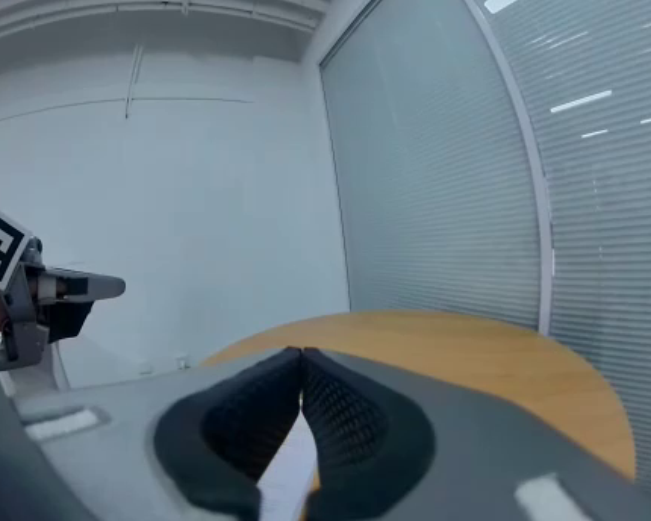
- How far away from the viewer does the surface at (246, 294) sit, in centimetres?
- 147.8 centimetres
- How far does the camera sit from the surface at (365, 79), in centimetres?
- 107.4 centimetres
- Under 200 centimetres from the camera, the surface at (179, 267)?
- yes
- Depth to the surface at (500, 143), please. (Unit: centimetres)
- 62.8 centimetres
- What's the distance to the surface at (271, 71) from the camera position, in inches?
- 58.8 inches
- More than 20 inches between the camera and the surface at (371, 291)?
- yes
